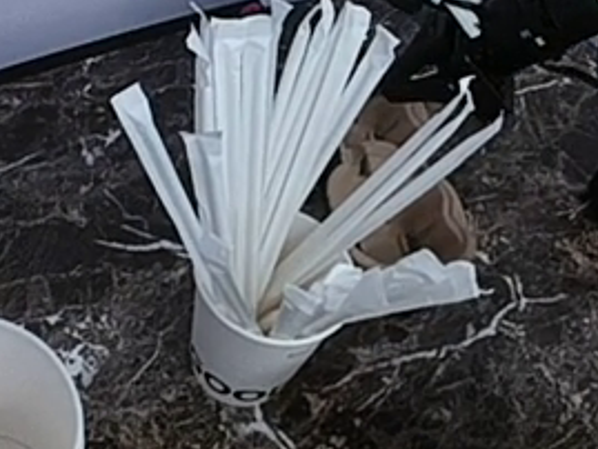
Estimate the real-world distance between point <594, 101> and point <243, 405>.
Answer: 21.0 inches
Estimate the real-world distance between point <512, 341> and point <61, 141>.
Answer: 14.6 inches
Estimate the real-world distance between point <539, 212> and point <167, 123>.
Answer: 12.8 inches
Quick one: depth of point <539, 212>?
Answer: 25.4 inches
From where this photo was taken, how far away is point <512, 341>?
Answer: 21.8 inches
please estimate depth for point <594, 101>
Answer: 30.7 inches
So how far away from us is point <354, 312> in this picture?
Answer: 11.7 inches
